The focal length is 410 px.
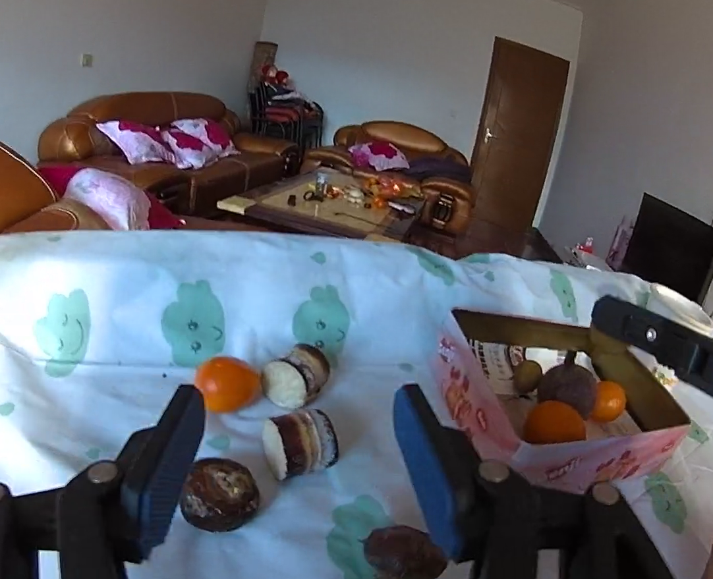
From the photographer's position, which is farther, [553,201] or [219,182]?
[553,201]

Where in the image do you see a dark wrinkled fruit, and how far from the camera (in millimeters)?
(406, 554), 144 millimeters

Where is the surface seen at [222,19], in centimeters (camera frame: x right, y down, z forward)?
(-121.3, -267.7, 315.7)

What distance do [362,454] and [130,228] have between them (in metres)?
1.118

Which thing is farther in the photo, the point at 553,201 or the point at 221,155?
the point at 553,201

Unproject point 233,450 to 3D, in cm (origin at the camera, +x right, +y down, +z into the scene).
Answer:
(-6.4, 8.8, 19.9)

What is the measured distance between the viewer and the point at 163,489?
0.070m

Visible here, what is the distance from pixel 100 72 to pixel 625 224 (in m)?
3.591

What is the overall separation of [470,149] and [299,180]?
268.7cm

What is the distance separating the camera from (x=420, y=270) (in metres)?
0.340

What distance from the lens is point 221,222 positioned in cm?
154.6

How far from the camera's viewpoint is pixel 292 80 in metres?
4.120

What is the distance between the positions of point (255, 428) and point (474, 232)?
3.891m

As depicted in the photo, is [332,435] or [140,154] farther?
[140,154]

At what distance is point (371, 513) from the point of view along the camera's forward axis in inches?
7.23

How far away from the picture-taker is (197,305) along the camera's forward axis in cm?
25.8

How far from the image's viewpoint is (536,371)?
29.6 centimetres

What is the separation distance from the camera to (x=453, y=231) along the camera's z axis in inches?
135.26
